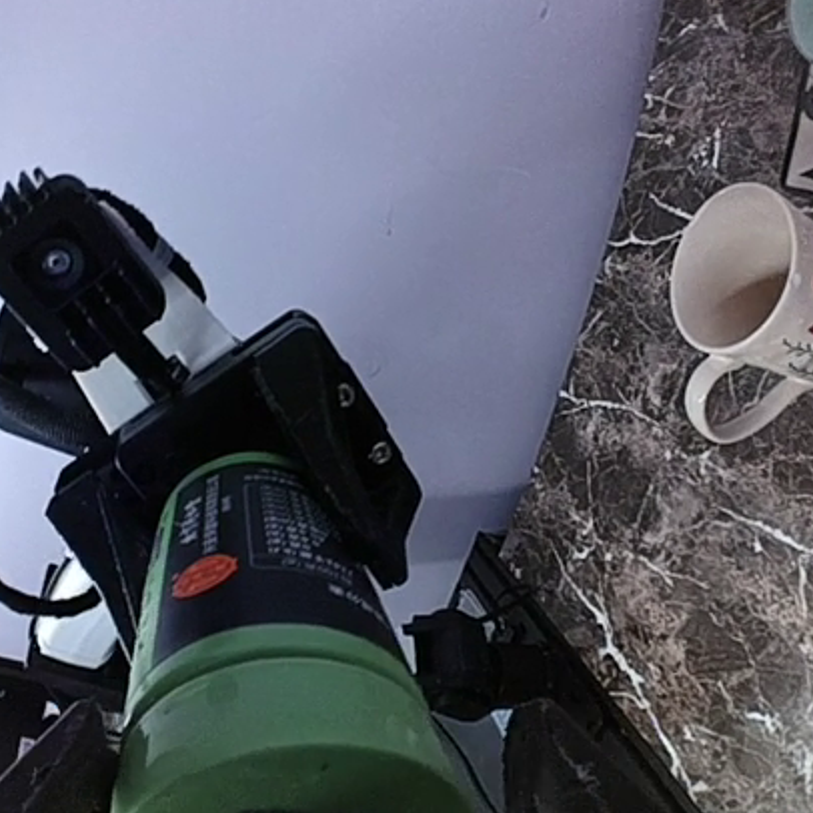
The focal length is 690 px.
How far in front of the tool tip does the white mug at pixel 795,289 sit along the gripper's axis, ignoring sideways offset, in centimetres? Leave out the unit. 19.6
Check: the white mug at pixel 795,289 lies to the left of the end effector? No
